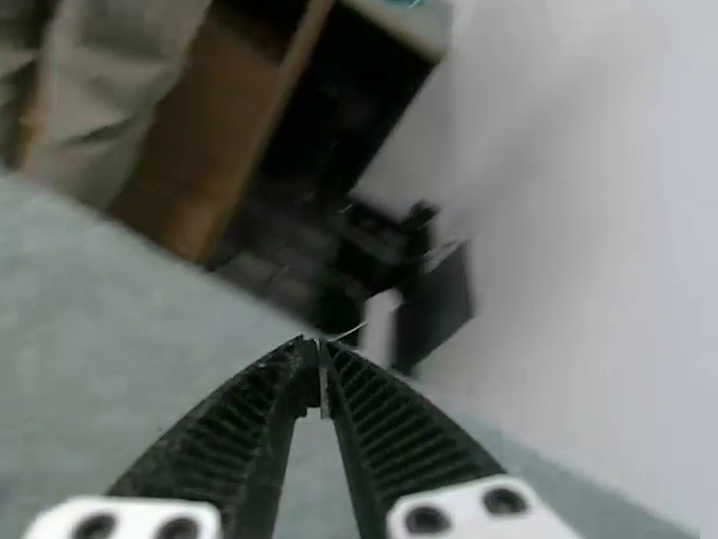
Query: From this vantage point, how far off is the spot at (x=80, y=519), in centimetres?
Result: 7.3
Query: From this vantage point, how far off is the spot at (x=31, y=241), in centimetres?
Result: 36.6
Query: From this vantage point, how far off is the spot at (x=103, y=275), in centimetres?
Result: 36.7
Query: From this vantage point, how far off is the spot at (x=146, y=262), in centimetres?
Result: 38.5
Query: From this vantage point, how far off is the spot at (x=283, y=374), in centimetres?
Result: 11.4
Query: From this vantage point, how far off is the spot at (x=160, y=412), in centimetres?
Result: 32.2
